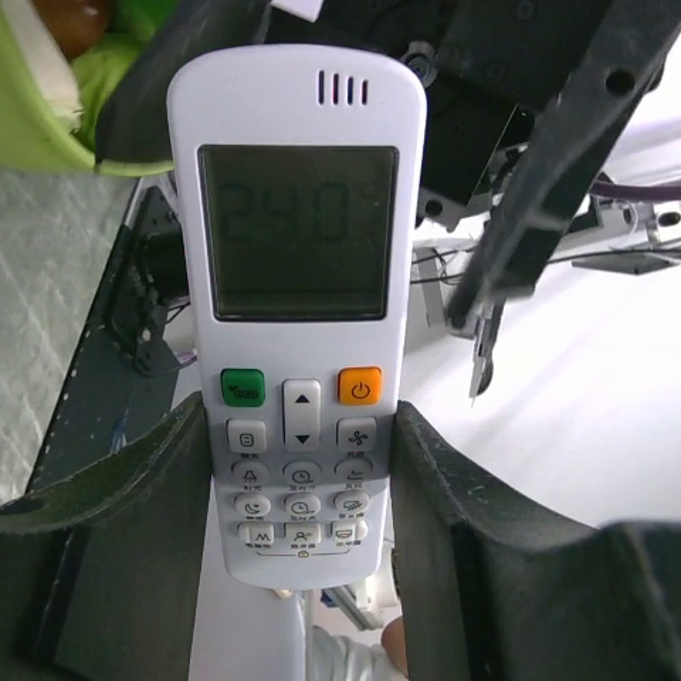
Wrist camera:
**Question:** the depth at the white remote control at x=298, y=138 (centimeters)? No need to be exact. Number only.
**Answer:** 10

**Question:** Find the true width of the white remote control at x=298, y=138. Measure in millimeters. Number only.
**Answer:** 44

